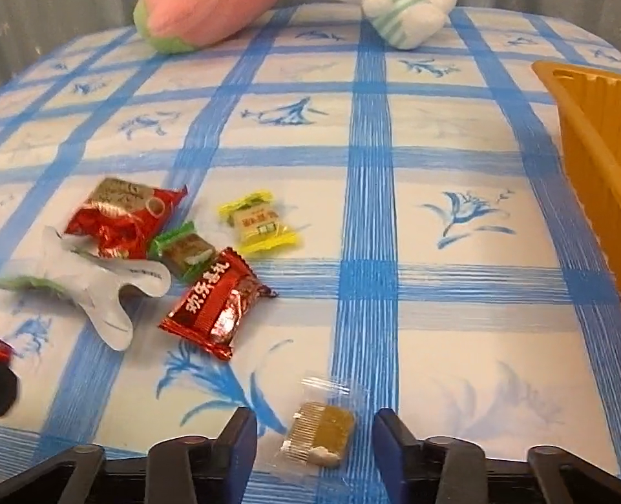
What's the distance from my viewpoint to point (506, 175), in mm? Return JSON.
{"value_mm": 287}

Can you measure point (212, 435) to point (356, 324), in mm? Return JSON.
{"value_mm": 78}

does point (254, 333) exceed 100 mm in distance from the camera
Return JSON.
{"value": true}

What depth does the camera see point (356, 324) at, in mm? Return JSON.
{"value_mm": 209}

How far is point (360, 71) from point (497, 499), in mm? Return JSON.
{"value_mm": 398}

